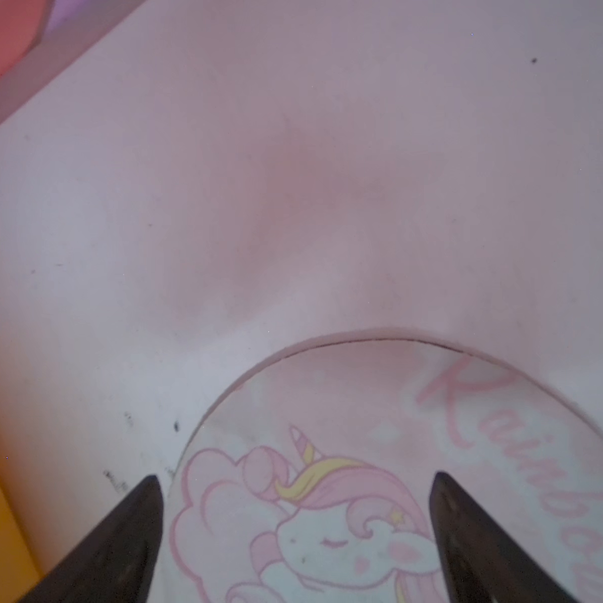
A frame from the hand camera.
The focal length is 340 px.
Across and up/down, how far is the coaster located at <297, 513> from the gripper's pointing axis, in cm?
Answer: Move the gripper 0.3 cm left and 3.7 cm down.
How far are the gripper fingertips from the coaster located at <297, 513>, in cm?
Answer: Around 4.2 cm to the coaster located at <297, 513>.
